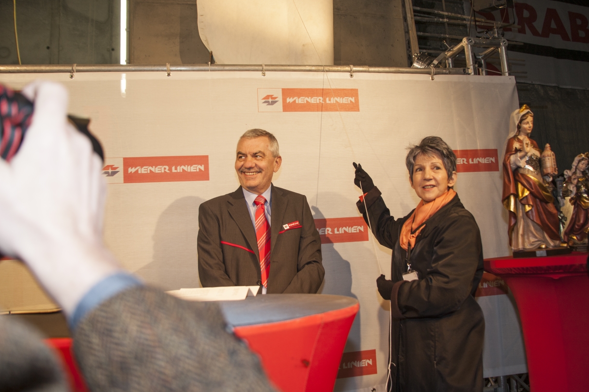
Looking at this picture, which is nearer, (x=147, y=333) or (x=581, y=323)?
(x=147, y=333)

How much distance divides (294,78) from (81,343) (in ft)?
11.1

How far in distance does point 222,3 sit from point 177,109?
3.35 ft

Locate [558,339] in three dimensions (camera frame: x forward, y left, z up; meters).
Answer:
(2.35, -1.48, -0.80)

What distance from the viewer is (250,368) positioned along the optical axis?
13.4 inches

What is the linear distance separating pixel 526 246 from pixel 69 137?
2.77m

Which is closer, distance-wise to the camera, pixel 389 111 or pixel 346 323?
pixel 346 323

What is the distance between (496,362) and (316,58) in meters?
2.96

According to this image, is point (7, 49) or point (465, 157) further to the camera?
point (7, 49)

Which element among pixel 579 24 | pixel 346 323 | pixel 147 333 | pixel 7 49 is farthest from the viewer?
pixel 579 24

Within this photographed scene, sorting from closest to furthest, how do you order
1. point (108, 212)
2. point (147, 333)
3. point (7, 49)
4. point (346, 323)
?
point (147, 333) < point (346, 323) < point (108, 212) < point (7, 49)

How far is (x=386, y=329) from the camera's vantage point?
334cm

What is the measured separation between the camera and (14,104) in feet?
1.44

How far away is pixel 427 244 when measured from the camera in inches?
91.7

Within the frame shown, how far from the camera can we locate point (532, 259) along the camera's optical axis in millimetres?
2255

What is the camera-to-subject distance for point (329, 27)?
382 centimetres

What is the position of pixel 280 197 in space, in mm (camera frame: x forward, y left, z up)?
(2902, 95, -11)

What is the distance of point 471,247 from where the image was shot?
2227 mm

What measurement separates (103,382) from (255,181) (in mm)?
2520

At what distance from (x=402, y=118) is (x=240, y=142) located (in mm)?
1502

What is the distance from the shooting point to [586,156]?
2629 millimetres

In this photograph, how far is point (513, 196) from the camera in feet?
9.03

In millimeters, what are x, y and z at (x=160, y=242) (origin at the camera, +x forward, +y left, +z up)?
(3285, 1040, -358)
